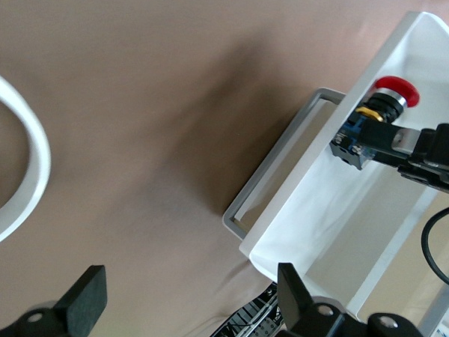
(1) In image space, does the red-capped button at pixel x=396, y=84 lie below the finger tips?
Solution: no
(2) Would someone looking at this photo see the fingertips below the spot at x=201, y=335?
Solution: no
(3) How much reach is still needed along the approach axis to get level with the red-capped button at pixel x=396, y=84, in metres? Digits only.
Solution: 0.125
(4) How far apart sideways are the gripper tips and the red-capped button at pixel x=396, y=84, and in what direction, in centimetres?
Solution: 18.9 right
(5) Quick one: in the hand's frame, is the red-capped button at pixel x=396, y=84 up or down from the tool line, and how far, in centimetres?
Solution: 12.5 up
